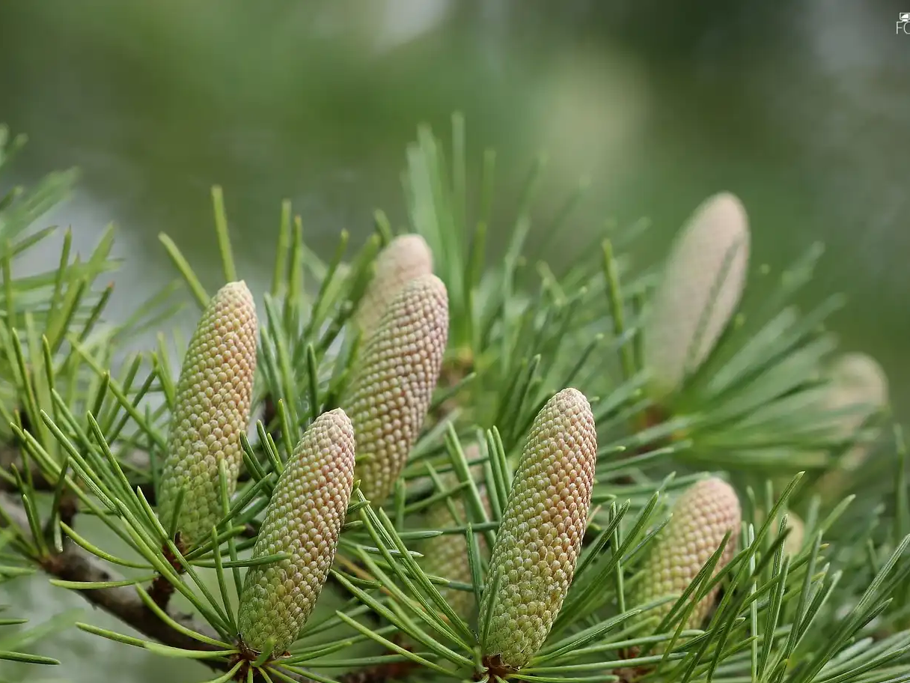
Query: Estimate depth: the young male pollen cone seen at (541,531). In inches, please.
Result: ~8.3 inches
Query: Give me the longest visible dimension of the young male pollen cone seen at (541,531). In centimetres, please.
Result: ~3.9 centimetres
